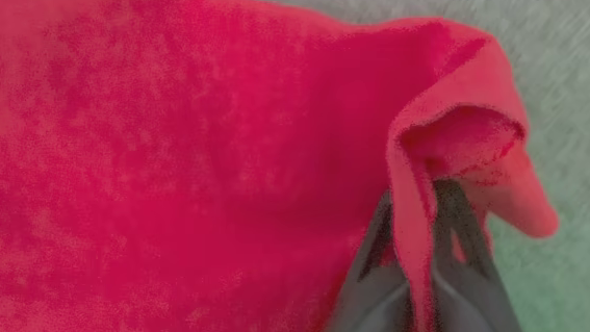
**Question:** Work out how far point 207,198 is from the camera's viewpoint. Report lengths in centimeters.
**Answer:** 11.3 cm

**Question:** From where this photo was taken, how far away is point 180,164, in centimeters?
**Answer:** 11.2 cm

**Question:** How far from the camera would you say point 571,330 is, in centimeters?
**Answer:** 13.0 cm

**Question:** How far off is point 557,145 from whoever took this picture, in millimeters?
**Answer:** 127 mm

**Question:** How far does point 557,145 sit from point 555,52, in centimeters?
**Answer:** 2.5 cm

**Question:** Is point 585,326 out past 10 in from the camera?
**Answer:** No

